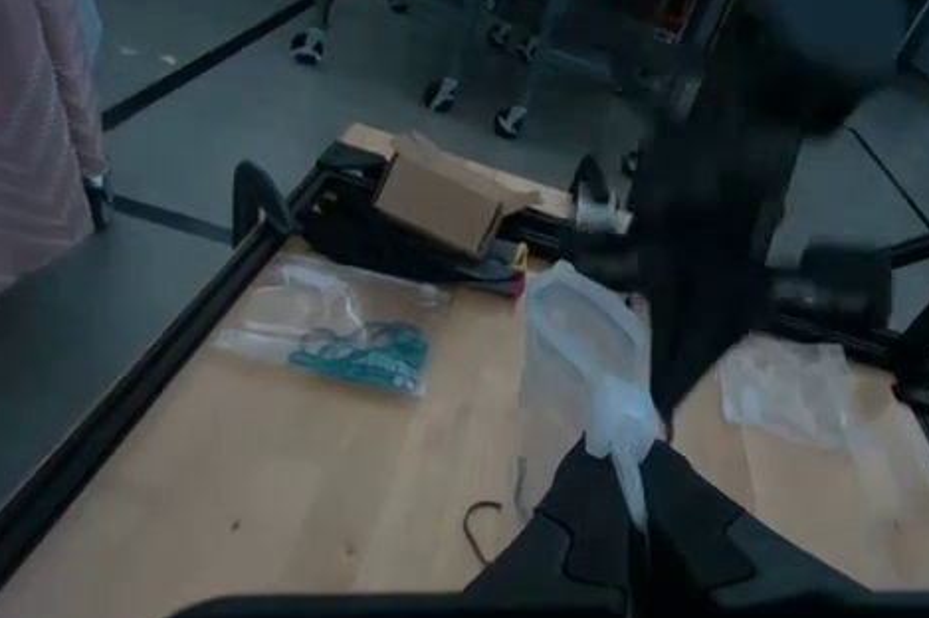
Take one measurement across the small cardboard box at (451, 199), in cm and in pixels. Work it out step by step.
Actual size ~ 10.9 cm
Opposite edges: (387, 168), (499, 223)
Size in the image = sqrt((499 - 387)**2 + (223 - 168)**2) = 125 px
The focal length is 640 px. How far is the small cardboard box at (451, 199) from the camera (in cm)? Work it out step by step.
Depth = focal length * actual size / size in the image = 640 * 10.9 / 125 = 55.8 cm
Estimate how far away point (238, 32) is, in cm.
266.2
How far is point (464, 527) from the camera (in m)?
0.45
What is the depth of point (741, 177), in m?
0.30
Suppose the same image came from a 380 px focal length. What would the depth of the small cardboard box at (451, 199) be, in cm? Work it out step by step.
Depth = focal length * actual size / size in the image = 380 * 10.9 / 125 = 33.1 cm
